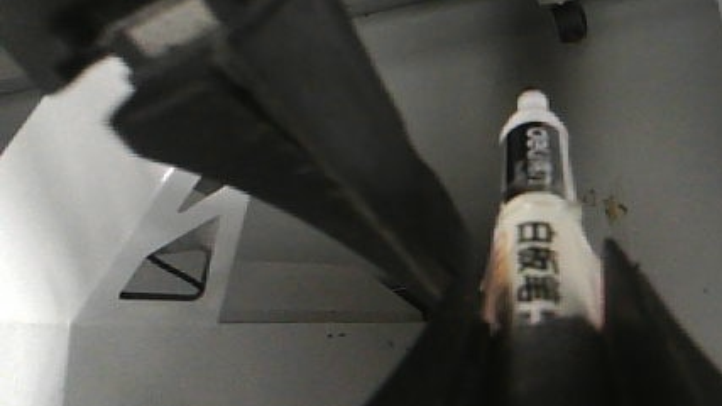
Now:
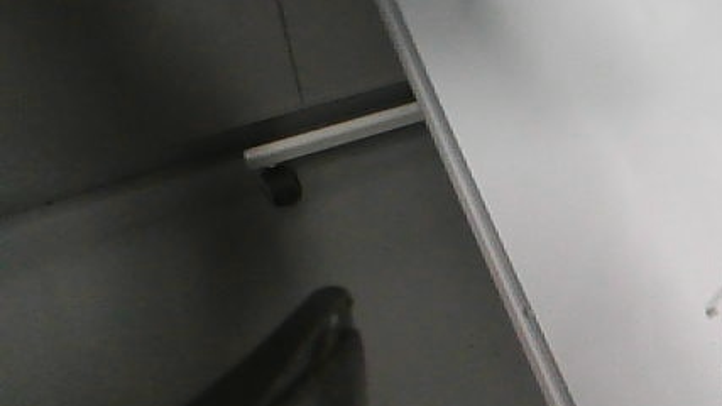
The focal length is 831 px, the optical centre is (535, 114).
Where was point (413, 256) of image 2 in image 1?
[691, 111]
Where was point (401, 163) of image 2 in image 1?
[691, 11]
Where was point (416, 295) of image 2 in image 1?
[690, 152]
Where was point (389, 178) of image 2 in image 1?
[676, 26]
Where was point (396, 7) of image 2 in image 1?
out of view
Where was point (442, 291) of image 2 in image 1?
[717, 153]
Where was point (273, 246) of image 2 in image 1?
[556, 81]
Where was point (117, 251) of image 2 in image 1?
[420, 65]
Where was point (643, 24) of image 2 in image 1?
out of view
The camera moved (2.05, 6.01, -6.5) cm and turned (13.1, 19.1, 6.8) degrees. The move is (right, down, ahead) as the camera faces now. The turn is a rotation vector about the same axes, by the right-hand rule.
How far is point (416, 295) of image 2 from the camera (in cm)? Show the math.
Same point in image 1: (690, 152)
Lens distortion: small
Without the rotation = (690, 152) rotated by (-13.1, -19.1, -6.8) degrees = (426, 346)
Disparity in y = 346 - 295 = 51 px
Pixels from centre = 346 - 114 = 232 px
Depth = (focal length × move down - pixels from centre × move ahead) / disparity = (831 × 6.01 - 232 × (-6.5)) / 51 = (4994.31 - (-1508)) / 51 = 6502.31 / 51 = 127.5 cm
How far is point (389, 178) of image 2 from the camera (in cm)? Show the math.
Same point in image 1: (676, 26)
Lens distortion: small
Without the rotation = (676, 26) rotated by (-13.1, -19.1, -6.8) degrees = (396, 219)
Disparity in y = 219 - 178 = 41 px
Pixels from centre = 219 - 114 = 105 px
Depth = (focal length × move down - pixels from centre × move ahead) / disparity = (831 × 6.01 - 105 × (-6.5)) / 41 = (4994.31 - (-682.5)) / 41 = 5676.81 / 41 = 138.5 cm
